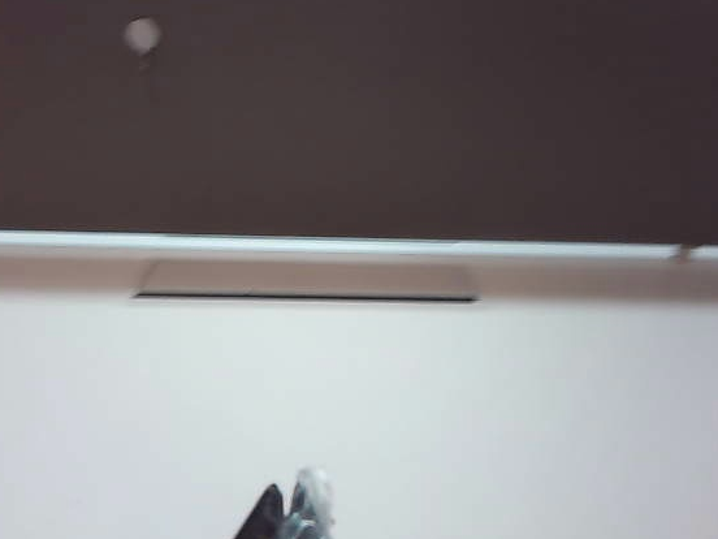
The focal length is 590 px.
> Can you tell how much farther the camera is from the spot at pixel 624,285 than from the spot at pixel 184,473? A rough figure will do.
roughly 13 inches
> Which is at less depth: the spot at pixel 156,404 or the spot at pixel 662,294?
the spot at pixel 156,404
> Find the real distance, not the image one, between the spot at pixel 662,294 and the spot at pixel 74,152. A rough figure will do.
roughly 28 inches
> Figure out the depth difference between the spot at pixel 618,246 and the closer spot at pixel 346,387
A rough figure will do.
roughly 11 inches
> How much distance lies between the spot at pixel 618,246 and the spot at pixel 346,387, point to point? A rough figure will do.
roughly 18 inches
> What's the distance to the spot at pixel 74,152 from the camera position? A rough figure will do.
roughly 26 inches
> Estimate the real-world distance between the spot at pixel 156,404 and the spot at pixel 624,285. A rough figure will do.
roughly 22 inches
